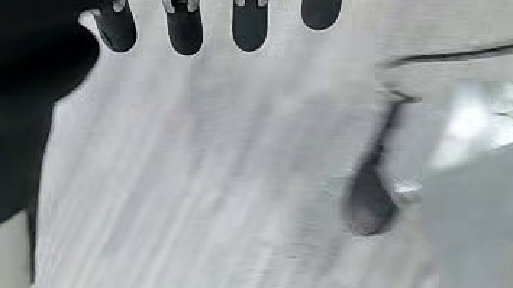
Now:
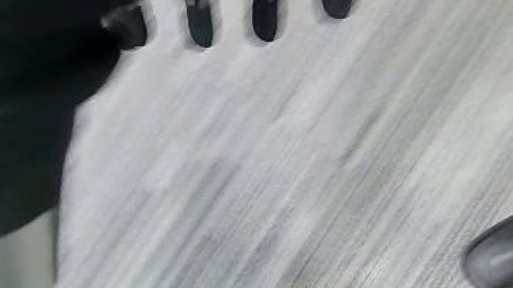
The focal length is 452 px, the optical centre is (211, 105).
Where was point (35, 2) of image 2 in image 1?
on the gripper
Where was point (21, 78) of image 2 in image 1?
on the gripper
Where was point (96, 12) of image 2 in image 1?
on the gripper
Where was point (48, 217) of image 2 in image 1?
on the gripper
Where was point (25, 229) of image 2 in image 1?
on the gripper
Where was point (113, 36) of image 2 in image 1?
on the gripper
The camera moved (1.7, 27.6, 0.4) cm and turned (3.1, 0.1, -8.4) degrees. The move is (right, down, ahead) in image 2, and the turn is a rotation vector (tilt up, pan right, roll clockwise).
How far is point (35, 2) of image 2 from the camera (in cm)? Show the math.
In image 1: it moves with the camera, so can't triangulate
Depth ≈ 5.6 cm
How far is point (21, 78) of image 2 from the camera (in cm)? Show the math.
In image 1: it moves with the camera, so can't triangulate
Depth ≈ 6.1 cm
